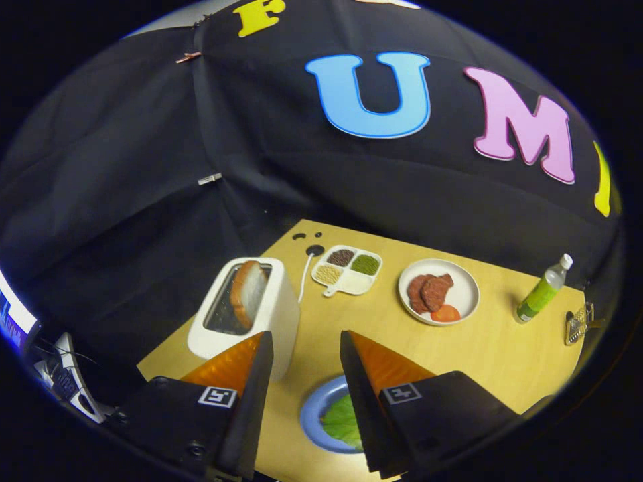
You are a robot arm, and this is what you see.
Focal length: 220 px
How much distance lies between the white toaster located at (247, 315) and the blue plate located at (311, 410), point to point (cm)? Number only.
20.8
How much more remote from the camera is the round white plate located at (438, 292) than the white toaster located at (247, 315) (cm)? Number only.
16.8
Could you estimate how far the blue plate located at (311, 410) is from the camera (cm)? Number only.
24.1
